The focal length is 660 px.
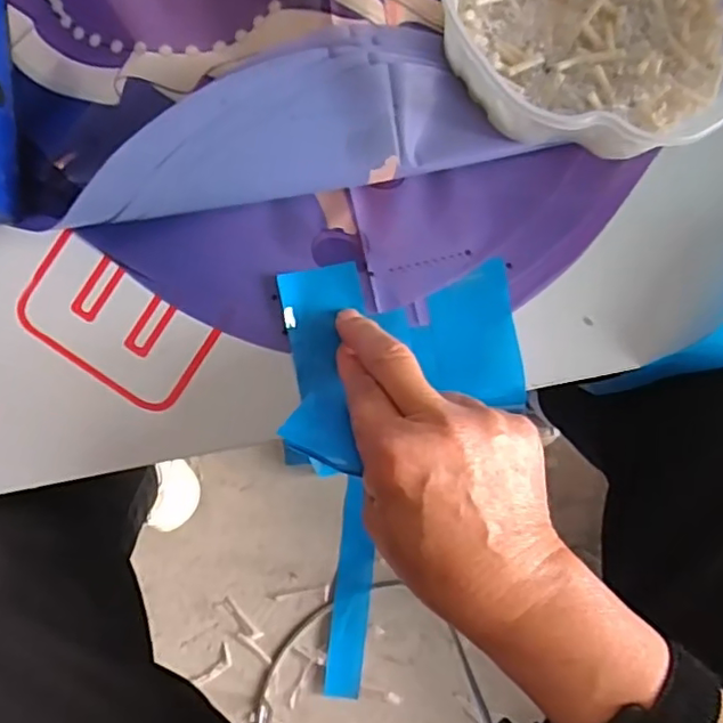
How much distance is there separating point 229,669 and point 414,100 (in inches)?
27.12

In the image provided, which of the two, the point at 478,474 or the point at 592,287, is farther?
the point at 592,287

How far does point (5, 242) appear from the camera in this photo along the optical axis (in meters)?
0.33

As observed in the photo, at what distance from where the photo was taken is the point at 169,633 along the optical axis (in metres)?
0.78

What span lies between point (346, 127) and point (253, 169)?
1.87 inches

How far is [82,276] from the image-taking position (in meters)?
0.33

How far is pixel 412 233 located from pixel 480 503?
0.467 feet

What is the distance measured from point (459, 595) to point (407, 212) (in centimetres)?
18.4

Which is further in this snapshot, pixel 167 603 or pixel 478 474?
pixel 167 603

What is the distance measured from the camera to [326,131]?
1.004 ft

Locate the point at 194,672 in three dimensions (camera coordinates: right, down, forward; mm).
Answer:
(-195, 363, 768)

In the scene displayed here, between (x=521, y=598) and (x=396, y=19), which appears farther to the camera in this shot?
(x=396, y=19)

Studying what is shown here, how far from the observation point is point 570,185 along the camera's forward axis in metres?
0.34

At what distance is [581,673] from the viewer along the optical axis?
9.68 inches

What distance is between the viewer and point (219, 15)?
323mm

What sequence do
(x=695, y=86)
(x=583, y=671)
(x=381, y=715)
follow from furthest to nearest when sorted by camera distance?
(x=381, y=715) > (x=695, y=86) > (x=583, y=671)

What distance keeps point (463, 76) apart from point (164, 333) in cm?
19.2

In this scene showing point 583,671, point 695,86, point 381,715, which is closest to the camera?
point 583,671

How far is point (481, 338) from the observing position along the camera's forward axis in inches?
13.11

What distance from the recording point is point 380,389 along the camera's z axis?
0.29 meters

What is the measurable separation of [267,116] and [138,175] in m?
0.06

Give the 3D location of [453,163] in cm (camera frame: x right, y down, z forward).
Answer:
(4.5, -9.7, 32.2)

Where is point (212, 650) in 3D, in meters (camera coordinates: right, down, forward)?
(-0.174, 0.338, 0.769)
